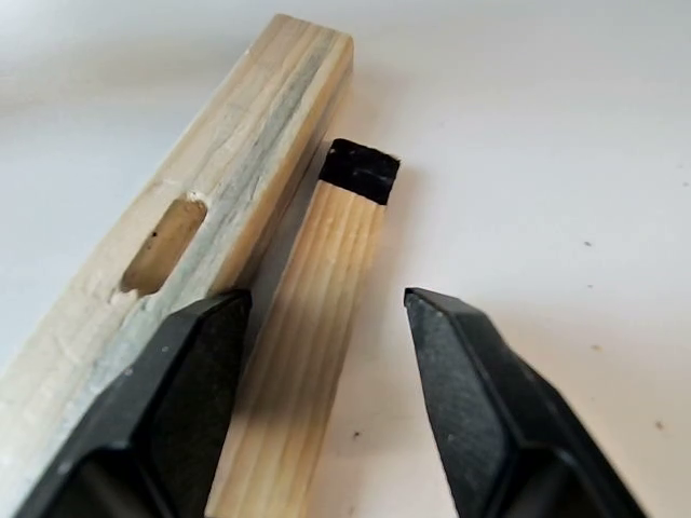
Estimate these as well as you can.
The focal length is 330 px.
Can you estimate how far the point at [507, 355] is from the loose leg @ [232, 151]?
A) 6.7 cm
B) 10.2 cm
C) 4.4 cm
B)
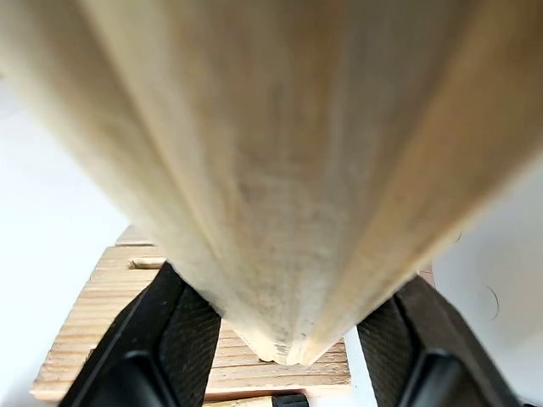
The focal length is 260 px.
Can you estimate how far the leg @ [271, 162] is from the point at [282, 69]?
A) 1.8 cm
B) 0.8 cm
A)
